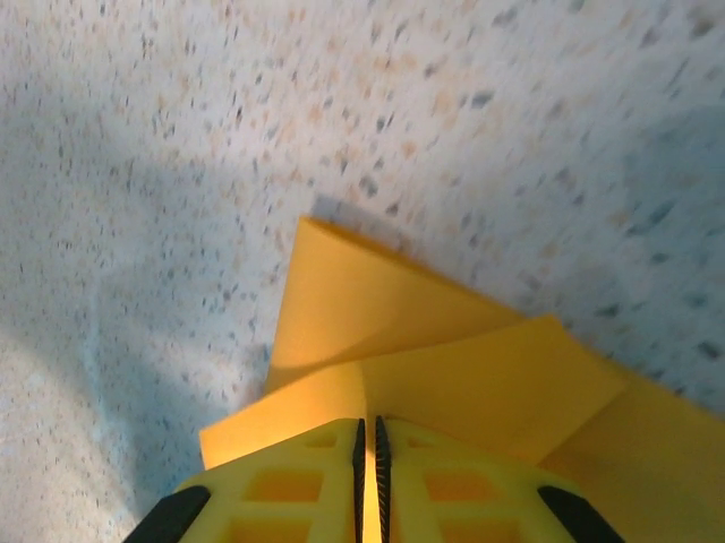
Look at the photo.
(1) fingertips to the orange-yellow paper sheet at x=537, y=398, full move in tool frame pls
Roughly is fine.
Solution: Right by 1 in, up by 1 in, back by 0 in
